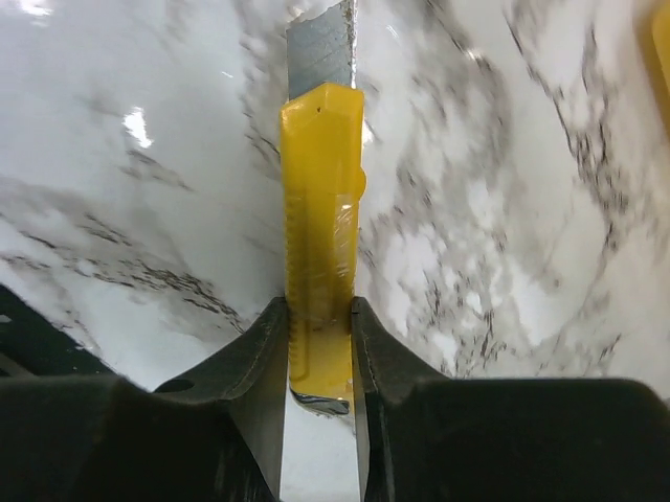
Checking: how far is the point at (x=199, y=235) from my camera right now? approximately 14 centimetres
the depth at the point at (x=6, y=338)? approximately 14 centimetres
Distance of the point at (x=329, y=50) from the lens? approximately 10 centimetres
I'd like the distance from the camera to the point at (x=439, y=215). approximately 16 centimetres
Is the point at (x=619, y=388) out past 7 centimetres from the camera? nope
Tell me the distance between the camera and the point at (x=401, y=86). approximately 13 centimetres
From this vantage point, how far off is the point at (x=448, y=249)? approximately 17 centimetres
